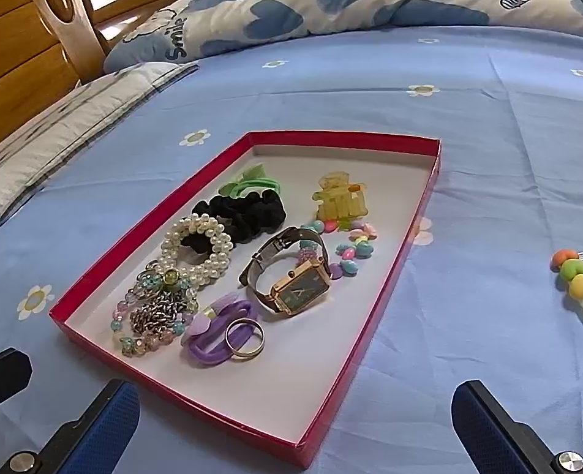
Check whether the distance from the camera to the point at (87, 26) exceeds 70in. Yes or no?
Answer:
no
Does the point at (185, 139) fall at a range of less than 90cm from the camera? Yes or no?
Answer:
yes
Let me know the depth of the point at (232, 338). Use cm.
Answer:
approx. 20.9cm
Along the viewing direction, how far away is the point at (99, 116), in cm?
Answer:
approx. 65.5cm
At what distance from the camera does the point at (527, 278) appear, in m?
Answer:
approx. 0.207m
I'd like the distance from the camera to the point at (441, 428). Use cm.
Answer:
approx. 14.9cm
